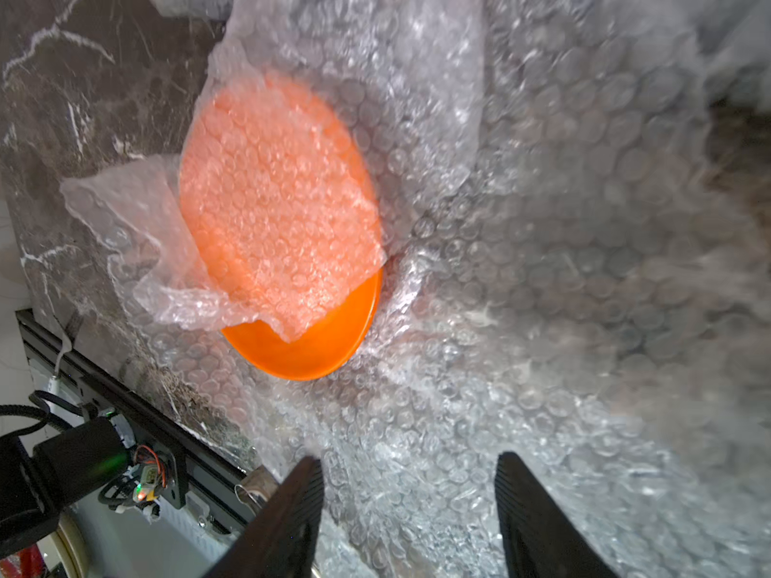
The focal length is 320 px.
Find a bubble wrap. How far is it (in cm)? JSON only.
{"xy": [588, 334], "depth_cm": 12.9}
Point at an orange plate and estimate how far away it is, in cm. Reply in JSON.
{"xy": [302, 360], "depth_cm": 18.6}
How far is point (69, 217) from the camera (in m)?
0.328
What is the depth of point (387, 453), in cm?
19.2
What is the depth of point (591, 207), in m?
0.120
